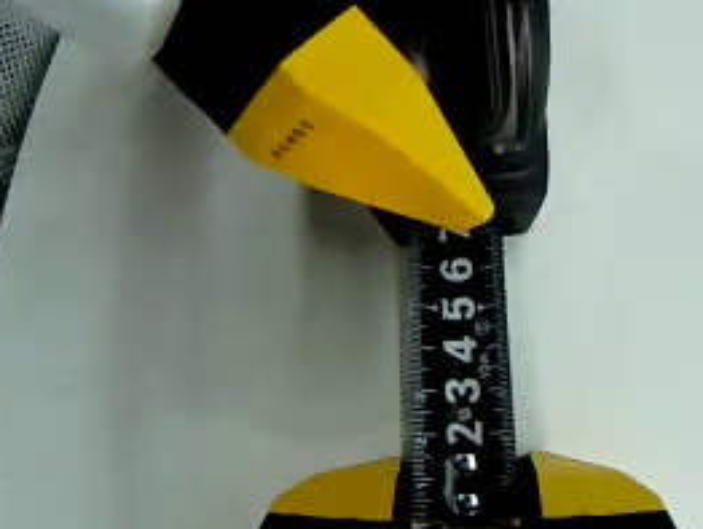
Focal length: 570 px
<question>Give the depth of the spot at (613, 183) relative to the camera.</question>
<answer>144 mm</answer>
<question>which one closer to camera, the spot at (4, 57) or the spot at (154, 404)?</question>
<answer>the spot at (154, 404)</answer>
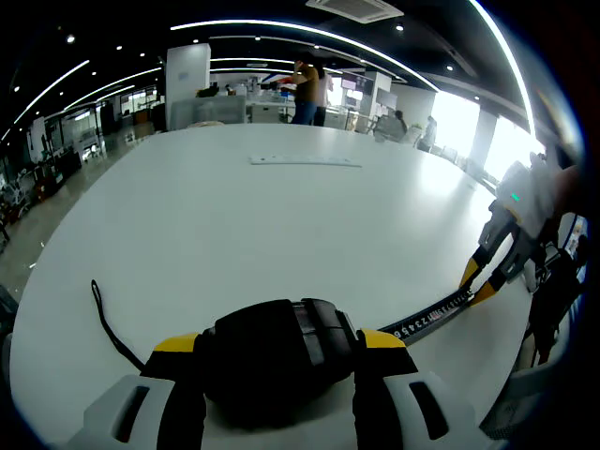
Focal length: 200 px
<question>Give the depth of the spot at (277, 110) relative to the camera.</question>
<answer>2594 mm</answer>
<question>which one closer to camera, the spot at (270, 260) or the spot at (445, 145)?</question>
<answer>the spot at (270, 260)</answer>
